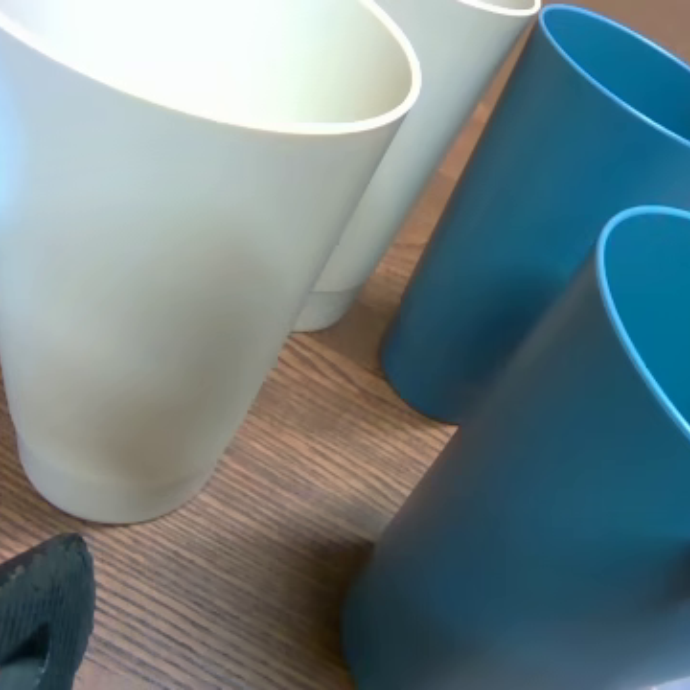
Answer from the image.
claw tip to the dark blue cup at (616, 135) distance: 5.9 inches
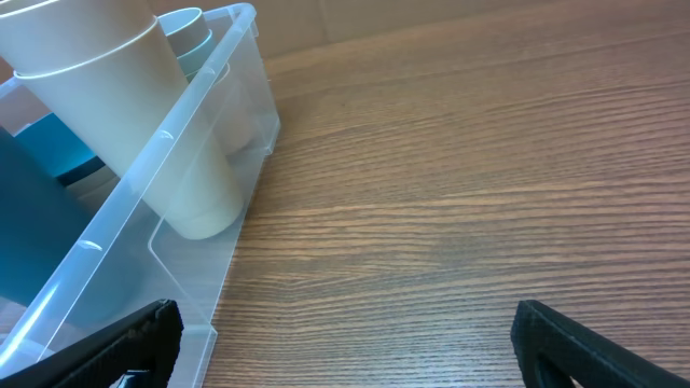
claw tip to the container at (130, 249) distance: 5.4 inches
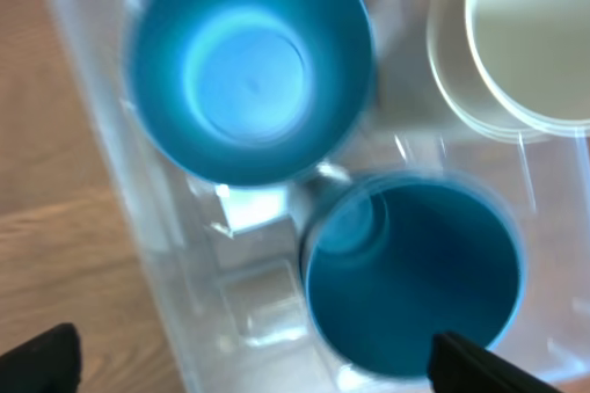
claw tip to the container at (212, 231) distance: 10.7 inches
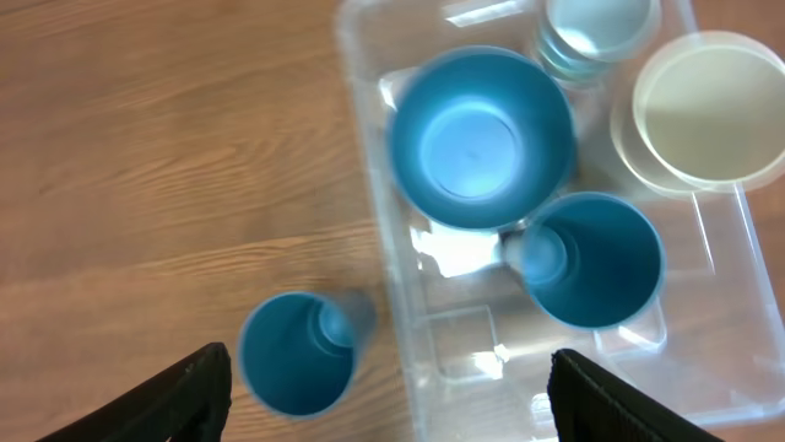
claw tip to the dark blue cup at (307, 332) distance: 13.0 inches
